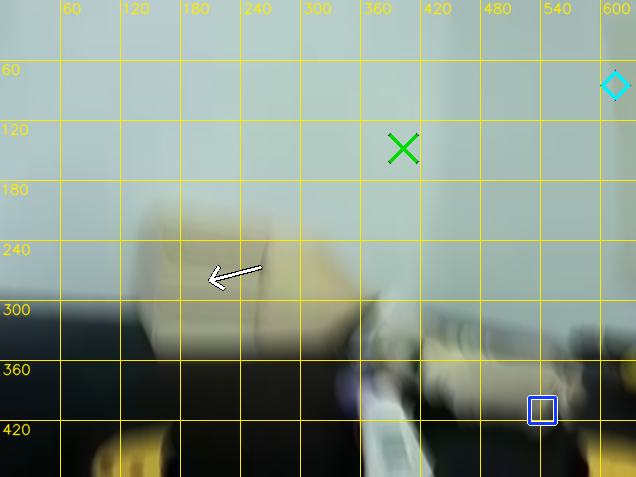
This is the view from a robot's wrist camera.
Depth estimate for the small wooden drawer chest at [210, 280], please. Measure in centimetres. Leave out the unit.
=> 38.2
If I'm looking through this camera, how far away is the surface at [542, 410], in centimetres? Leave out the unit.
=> 21.8
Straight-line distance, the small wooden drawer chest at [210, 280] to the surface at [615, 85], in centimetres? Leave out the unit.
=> 91.7
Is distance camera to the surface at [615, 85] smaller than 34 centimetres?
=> no
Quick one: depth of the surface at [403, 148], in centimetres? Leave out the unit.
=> 87.5
